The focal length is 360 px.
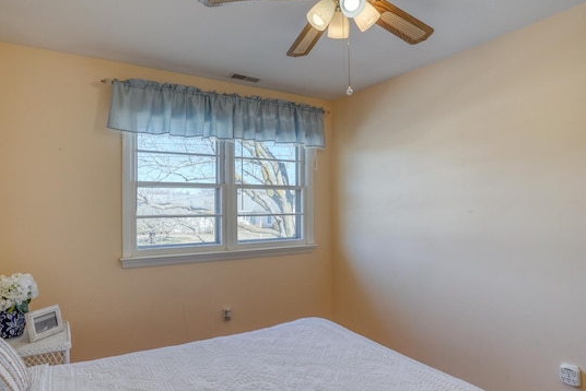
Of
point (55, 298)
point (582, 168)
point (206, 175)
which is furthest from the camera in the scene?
point (206, 175)

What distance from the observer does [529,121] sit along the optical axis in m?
2.18

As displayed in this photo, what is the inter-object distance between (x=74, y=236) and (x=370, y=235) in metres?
2.35

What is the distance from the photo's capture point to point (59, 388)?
129cm

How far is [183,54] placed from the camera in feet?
8.05

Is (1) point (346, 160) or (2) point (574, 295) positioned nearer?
(2) point (574, 295)

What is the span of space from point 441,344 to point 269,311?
55.5 inches

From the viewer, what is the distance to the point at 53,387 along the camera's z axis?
1.29 meters

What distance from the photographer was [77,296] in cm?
240

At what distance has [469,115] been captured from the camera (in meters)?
2.48

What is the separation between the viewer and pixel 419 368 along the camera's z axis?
152 centimetres

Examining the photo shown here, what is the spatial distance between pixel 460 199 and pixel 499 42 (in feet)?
3.35

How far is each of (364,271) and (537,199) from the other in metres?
1.51

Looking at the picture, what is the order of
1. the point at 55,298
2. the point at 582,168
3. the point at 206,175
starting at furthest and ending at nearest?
the point at 206,175, the point at 55,298, the point at 582,168

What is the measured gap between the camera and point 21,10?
1.87 meters

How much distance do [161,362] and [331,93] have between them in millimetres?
2680

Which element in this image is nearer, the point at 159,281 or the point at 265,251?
the point at 159,281

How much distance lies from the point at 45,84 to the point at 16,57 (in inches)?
8.5

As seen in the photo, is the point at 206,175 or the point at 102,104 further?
the point at 206,175

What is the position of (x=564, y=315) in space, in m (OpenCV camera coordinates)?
(1.50, 0.67, 2.02)

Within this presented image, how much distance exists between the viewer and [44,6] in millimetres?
1838

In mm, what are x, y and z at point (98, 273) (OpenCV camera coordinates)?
(-1400, 564, 2484)

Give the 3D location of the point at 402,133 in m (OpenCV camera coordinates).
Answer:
(0.88, -0.50, 2.93)
